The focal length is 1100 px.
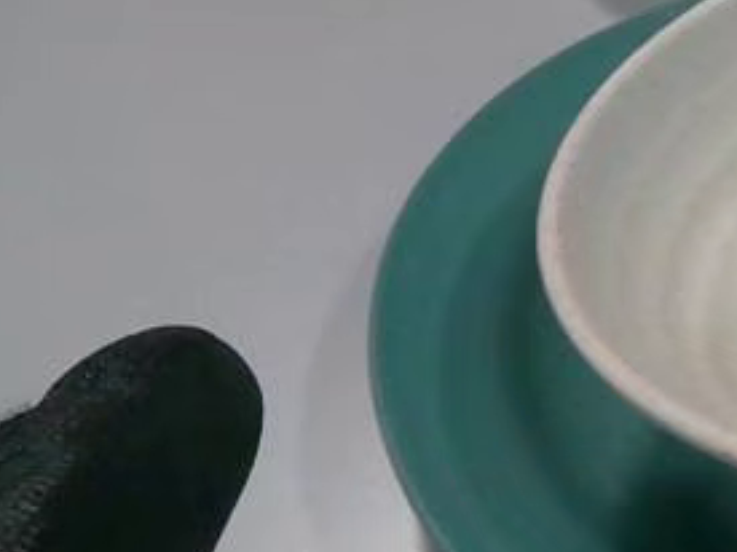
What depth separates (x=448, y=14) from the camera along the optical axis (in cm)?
37.0

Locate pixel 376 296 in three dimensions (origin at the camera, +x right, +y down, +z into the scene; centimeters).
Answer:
(0.2, 0.4, 21.7)

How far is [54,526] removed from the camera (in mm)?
70

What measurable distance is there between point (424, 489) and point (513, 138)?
104mm

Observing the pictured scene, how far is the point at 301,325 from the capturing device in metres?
0.267

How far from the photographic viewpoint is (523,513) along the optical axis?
17.8 centimetres

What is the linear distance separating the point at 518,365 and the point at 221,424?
124 millimetres

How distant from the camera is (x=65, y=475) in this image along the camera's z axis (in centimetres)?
7.5

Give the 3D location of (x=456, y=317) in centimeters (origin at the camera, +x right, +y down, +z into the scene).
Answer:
(1.8, 0.8, 21.6)

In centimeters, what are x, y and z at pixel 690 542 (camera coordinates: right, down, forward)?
(5.5, 4.6, 18.0)

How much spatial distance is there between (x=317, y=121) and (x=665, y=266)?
0.164 meters

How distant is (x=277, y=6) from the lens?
404 millimetres

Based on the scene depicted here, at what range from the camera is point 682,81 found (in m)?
0.209

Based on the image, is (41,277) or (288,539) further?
(41,277)

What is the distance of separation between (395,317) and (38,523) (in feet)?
0.474

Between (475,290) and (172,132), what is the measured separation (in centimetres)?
16.1

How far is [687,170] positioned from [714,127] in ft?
0.038

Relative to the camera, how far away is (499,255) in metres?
0.232

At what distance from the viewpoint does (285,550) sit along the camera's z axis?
0.713ft
